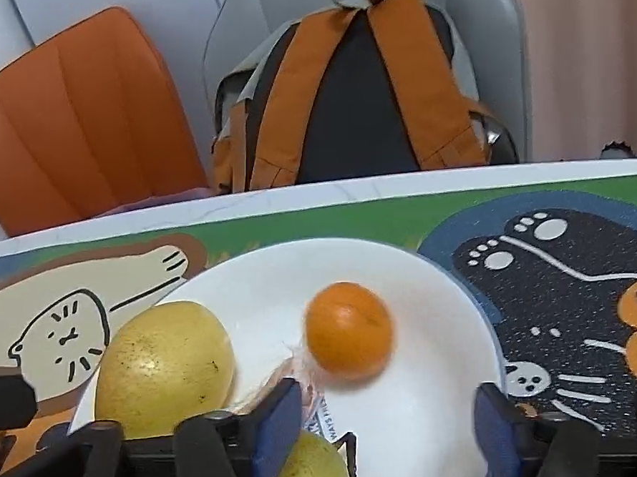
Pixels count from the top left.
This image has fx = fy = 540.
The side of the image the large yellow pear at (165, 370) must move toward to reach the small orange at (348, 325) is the right.
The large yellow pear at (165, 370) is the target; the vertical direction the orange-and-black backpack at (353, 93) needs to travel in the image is down.
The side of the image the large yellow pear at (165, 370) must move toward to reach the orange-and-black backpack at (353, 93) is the right.
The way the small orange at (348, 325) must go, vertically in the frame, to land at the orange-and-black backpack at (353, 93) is up.
